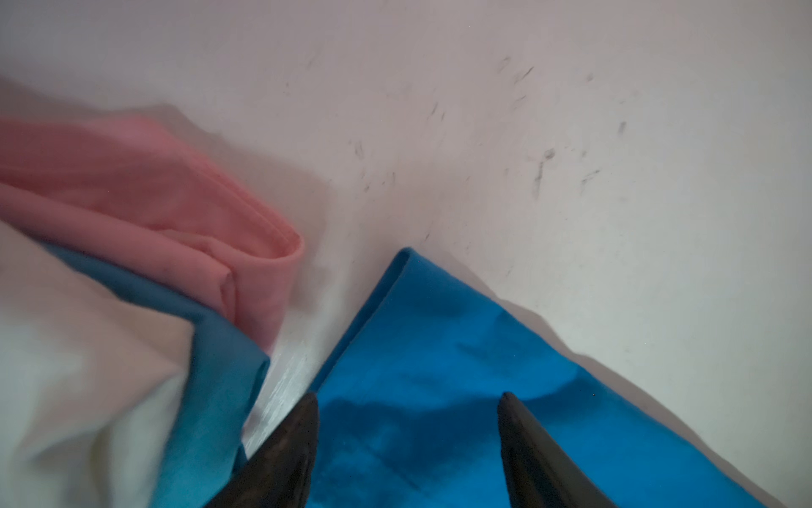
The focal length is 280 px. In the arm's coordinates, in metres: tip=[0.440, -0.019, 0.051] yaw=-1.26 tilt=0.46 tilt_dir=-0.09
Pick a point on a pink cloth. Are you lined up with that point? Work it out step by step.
Pink cloth: at (153, 198)
Where the gripper would land: (391, 369)
Offset right in the picture ≈ -0.086 m
Offset up in the picture ≈ 0.068 m
Picture right, in the arm's axes = (cos(yaw), sin(yaw)) = (cos(-1.26), sin(-1.26)) = (0.306, -0.952)
Picture up, in the arm's axes = (-sin(yaw), cos(yaw)) = (0.952, 0.306)
Move = offset right * picture right + offset up * picture up = -0.086 * (0.306, -0.952) + 0.068 * (0.952, 0.306) = (0.038, 0.103) m
Target = tip + move = (0.440, -0.019) + (0.038, 0.103) = (0.478, 0.084) m
Length of the move = sqrt(0.038^2 + 0.103^2) = 0.110 m
Lined up (within 0.02 m)? 0.110 >= 0.02, so no
